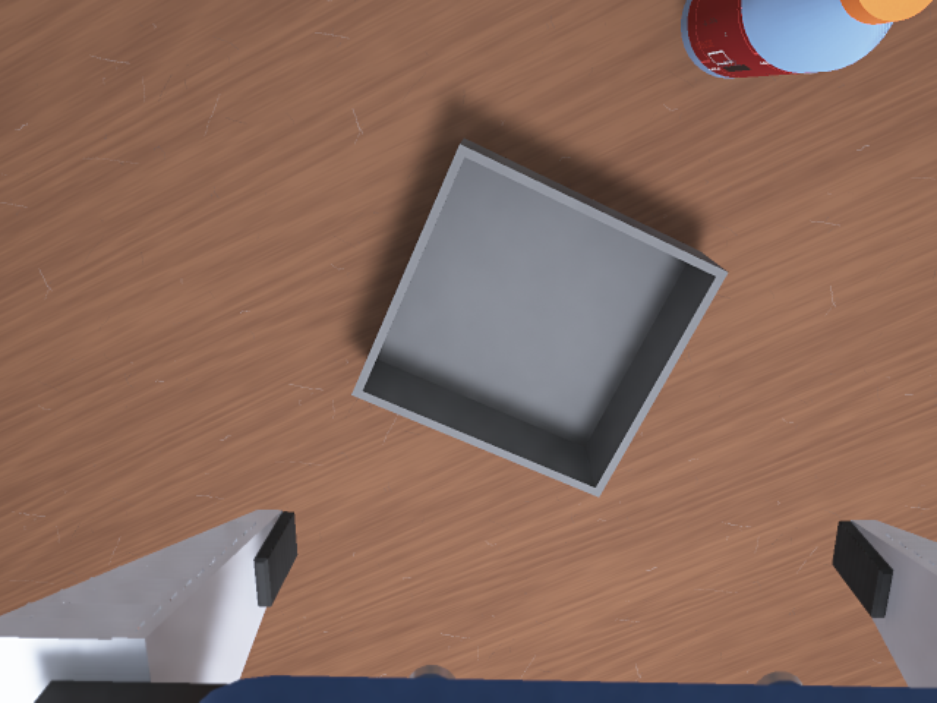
* **gap fingertips the bottle at (786,34):** 25cm
* **gap fingertips the bin at (536,321):** 34cm
* **gap fingertips the surface at (745,229):** 37cm
* **gap fingertips the surface at (495,2):** 36cm
* **gap fingertips the surface at (95,148):** 42cm
